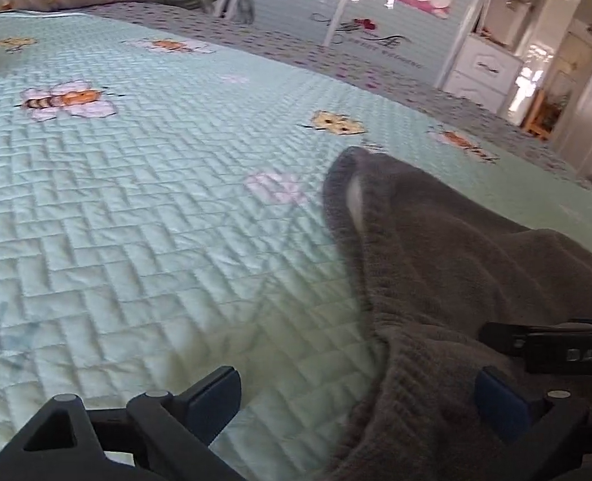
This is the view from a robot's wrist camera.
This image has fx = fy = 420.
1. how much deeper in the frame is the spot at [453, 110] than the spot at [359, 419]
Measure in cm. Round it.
97
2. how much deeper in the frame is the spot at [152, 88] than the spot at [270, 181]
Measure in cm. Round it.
12
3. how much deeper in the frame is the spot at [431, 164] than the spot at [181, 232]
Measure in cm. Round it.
29
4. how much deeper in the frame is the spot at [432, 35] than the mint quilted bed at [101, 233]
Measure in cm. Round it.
190
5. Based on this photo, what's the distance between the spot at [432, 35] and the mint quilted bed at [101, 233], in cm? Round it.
239
